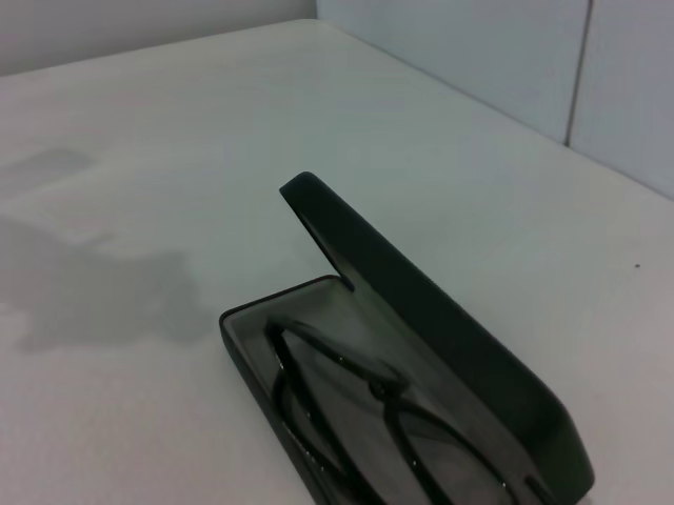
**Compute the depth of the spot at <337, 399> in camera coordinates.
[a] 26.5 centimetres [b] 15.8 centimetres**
[a] 26.5 centimetres

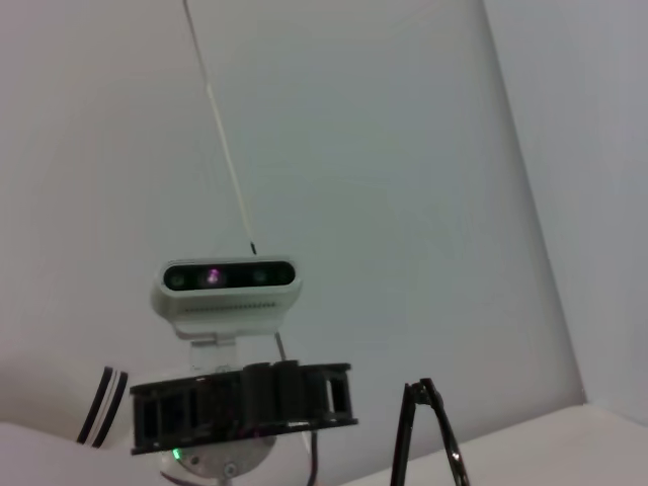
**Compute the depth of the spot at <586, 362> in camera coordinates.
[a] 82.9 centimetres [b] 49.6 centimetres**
[a] 82.9 centimetres

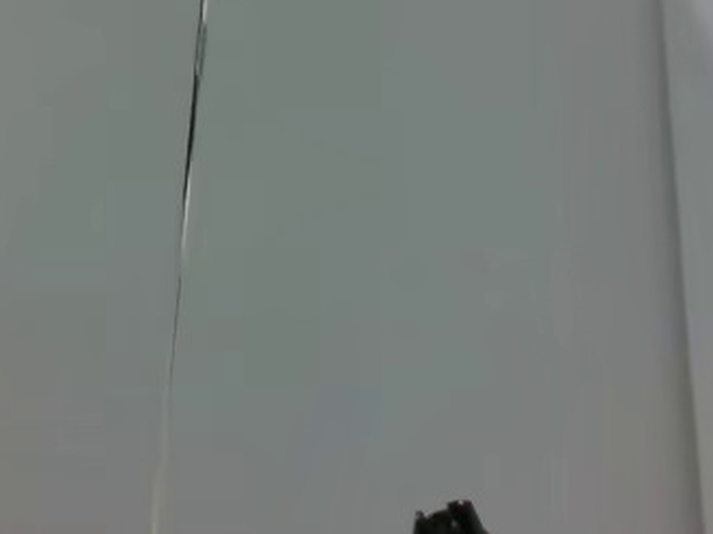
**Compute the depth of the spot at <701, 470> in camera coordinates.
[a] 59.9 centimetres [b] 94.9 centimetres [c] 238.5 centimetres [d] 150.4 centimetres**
[b] 94.9 centimetres

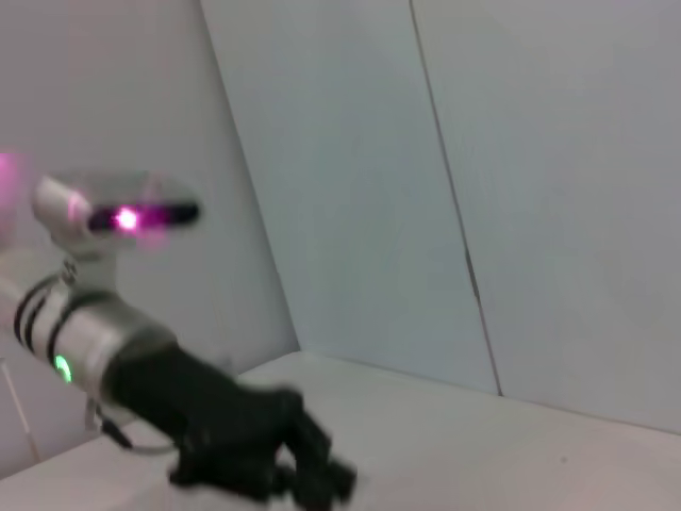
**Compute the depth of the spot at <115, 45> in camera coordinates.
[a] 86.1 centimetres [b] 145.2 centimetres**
[a] 86.1 centimetres

